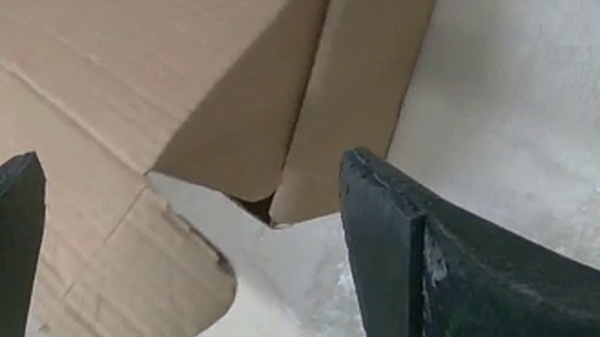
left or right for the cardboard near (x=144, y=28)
left
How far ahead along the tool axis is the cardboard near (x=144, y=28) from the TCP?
roughly 0.078 m
